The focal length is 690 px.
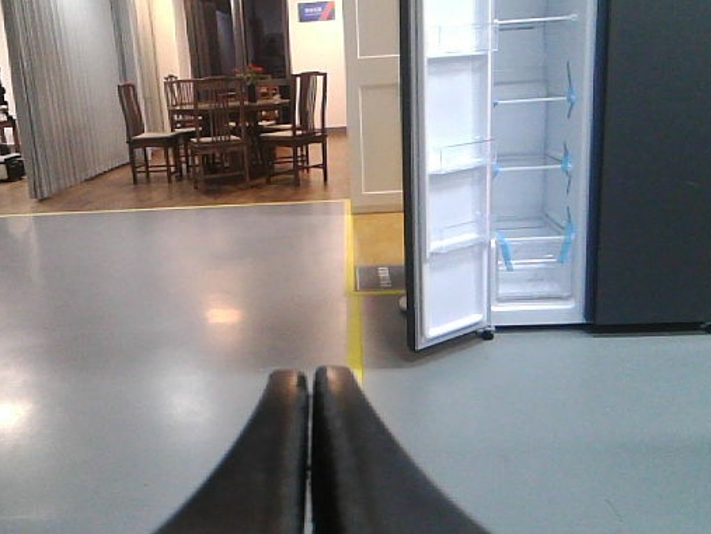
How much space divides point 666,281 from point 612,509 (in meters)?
1.18

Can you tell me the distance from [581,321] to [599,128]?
2.372ft

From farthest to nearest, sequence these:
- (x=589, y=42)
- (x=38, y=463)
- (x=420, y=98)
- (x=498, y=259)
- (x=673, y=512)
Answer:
1. (x=498, y=259)
2. (x=589, y=42)
3. (x=420, y=98)
4. (x=38, y=463)
5. (x=673, y=512)

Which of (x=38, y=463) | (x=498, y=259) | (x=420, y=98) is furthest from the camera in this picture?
(x=498, y=259)

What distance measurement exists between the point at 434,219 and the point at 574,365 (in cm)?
67.2

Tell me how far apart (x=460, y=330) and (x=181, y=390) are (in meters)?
0.99

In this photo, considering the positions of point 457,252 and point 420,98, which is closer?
point 420,98

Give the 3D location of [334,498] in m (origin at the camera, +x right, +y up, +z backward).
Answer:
(-0.003, -0.030, -0.090)

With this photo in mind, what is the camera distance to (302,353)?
2.56 metres

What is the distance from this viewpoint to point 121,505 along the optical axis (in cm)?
170.9

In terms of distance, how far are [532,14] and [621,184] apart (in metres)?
0.85

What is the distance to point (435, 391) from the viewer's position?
223.6 centimetres

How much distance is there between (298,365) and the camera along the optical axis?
2474 millimetres

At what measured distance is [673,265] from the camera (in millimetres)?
2560

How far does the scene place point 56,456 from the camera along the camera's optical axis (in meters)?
1.94

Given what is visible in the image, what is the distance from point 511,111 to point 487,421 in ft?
4.69

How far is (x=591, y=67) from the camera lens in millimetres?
2438

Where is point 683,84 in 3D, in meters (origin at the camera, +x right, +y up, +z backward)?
(1.088, 0.609, -2.395)

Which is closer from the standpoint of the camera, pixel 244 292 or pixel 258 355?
pixel 258 355

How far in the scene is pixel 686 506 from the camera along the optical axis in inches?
64.78

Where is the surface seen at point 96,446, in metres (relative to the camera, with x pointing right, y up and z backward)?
(-0.750, -0.519, -1.984)

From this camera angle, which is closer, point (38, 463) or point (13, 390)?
point (38, 463)

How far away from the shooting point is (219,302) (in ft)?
10.49
